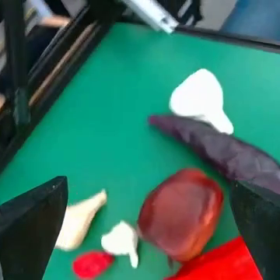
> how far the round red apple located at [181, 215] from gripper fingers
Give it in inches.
3.9 inches
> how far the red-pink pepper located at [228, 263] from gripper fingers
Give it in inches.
5.1 inches
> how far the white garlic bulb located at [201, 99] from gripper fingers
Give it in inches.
6.5 inches
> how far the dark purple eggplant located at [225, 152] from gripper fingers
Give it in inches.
5.5 inches
